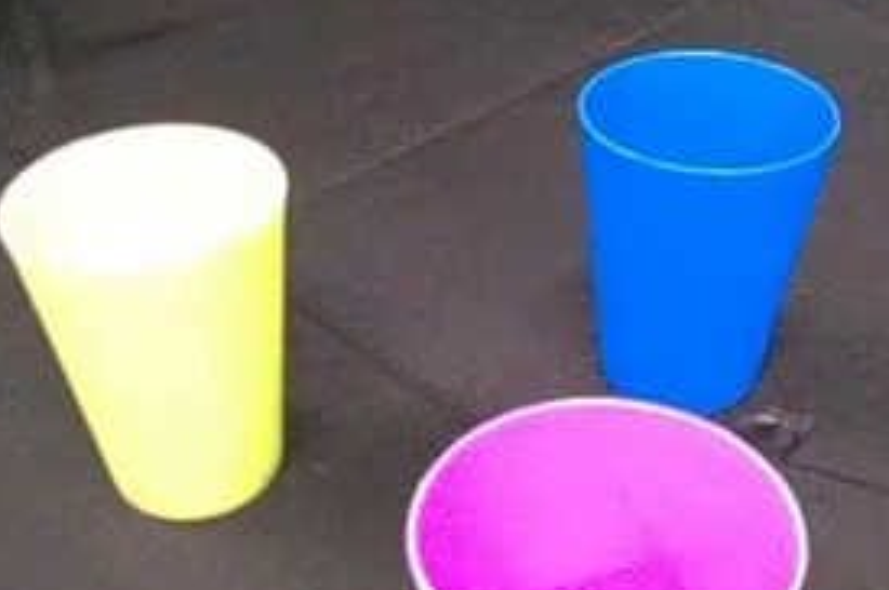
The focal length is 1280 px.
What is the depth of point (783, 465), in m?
0.334
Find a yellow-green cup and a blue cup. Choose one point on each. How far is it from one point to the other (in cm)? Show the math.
Yellow-green cup: at (196, 403), depth ≈ 29.3 cm
Blue cup: at (721, 241), depth ≈ 30.6 cm
Difference in the image plane ≈ 12.9 cm
Depth difference = 30.6 - 29.3 = 1.3 cm
Total distance = √(difference in the image plane² + depth difference²) = √(12.9² + 1.3²) = 13.0 cm
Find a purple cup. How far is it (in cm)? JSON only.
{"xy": [605, 549], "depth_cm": 24.7}
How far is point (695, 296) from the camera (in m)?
0.318
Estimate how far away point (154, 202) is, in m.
0.311
